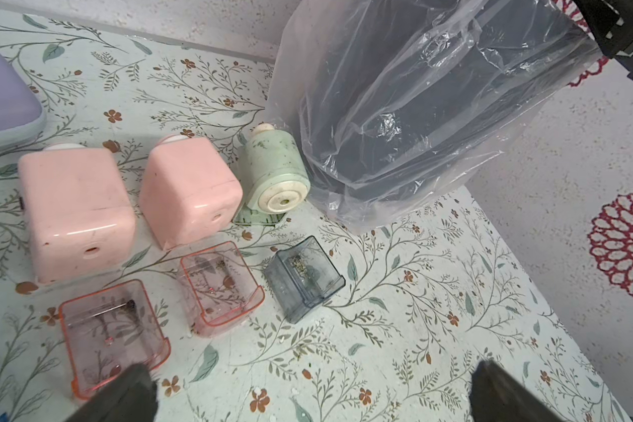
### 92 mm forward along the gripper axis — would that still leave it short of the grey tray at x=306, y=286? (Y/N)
Y

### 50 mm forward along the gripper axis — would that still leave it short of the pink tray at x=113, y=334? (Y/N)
Y

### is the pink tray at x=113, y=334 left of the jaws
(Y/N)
Y

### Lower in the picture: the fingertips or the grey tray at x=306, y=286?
the fingertips

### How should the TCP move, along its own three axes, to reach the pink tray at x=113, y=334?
left: 145 mm, down: 104 mm and forward: 106 mm

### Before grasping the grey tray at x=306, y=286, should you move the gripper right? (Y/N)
N

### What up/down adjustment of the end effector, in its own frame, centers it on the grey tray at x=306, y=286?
down: 144 mm

